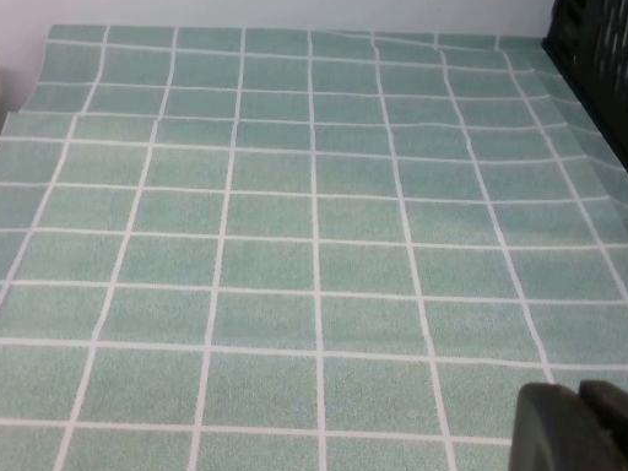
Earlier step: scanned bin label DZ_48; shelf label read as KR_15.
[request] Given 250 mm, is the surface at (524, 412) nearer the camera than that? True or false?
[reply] true
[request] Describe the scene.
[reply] A pale green surface with a grid of white lines fills most of the view. Dark objects show at the lower right corner and along the upper right edge. Nothing is resting on the middle of the surface.
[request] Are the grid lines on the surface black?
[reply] No, the grid lines are white.
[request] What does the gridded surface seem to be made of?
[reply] It looks like cloth or a soft, fabric-like mat.
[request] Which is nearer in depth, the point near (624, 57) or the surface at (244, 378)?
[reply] the surface at (244, 378)
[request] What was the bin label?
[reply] DZ_48
